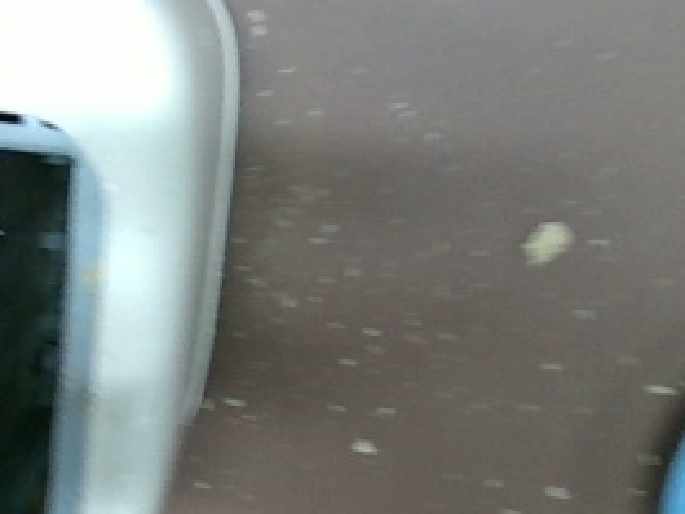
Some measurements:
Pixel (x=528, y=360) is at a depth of 464 millimeters.
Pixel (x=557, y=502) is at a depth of 482 millimeters.
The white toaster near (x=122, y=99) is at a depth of 266 millimeters.
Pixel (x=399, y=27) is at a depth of 424 millimeters.
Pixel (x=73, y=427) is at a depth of 291 millimeters.
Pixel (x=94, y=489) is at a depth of 294 millimeters.
